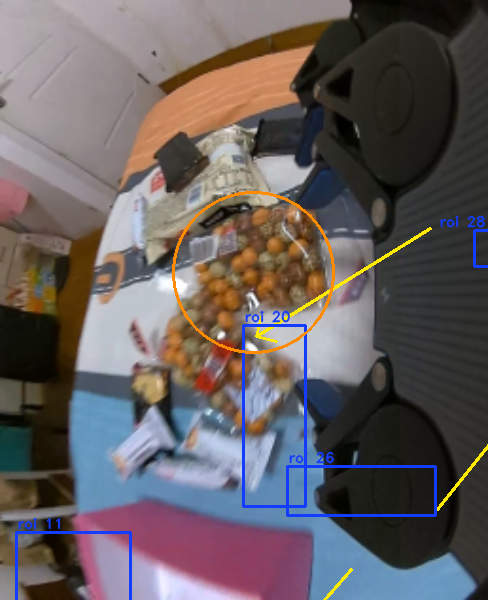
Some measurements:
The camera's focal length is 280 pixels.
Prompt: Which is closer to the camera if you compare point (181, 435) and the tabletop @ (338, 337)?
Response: the tabletop @ (338, 337)

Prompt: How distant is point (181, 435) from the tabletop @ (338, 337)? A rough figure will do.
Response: 186 millimetres

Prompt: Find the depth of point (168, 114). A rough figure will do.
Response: 432 millimetres

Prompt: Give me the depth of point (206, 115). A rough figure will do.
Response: 367 millimetres

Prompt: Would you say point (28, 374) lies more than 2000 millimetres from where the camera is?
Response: nope

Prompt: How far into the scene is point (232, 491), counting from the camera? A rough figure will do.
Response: 220 millimetres

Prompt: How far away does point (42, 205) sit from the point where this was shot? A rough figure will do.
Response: 1067 millimetres

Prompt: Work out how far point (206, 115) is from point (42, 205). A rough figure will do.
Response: 1124 millimetres

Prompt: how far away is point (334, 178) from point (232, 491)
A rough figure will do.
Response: 264 millimetres

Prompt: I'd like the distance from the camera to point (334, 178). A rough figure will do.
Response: 102 millimetres

